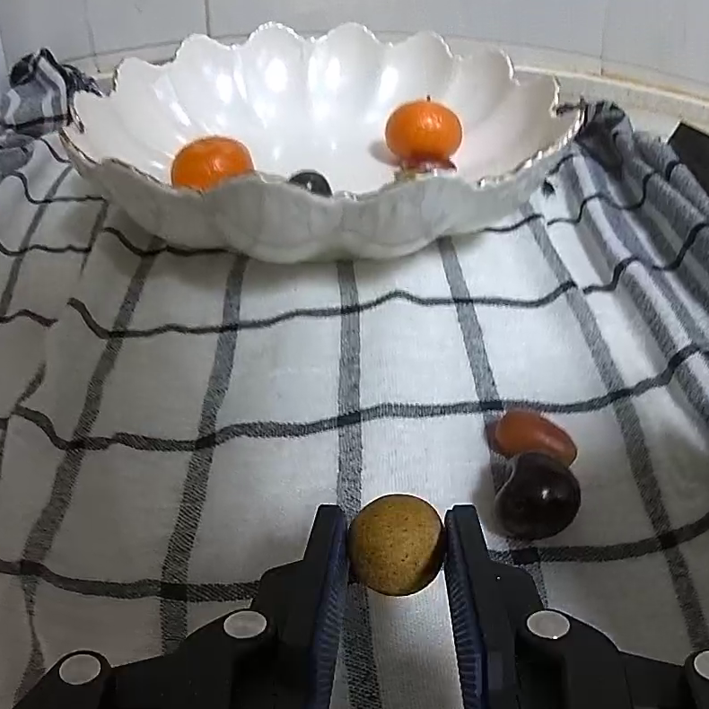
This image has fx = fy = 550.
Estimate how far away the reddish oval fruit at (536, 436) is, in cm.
19.9
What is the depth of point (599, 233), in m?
0.28
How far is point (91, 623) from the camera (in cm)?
13.8
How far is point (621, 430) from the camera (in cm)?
20.4
